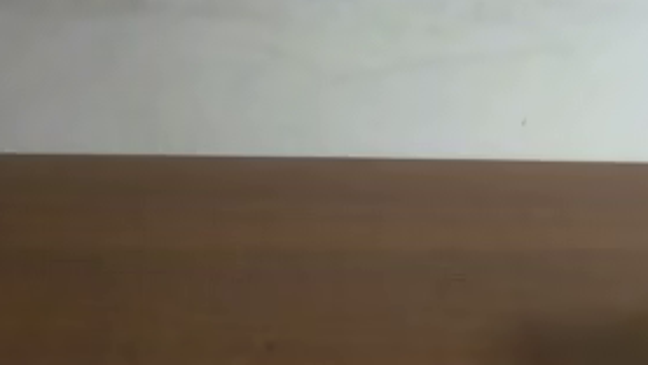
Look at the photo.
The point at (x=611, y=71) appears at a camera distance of 0.60 meters.
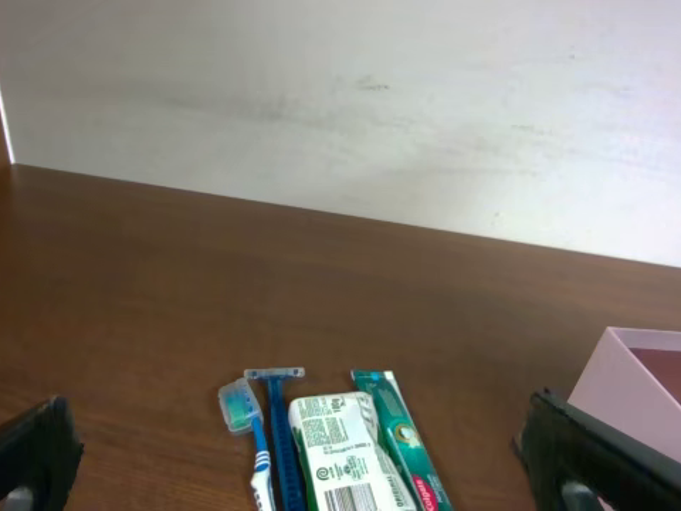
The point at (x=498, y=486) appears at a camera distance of 0.30 meters.
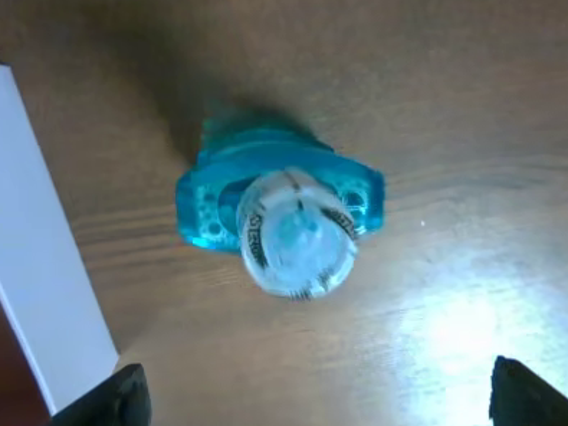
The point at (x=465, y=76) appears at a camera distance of 0.29 meters.
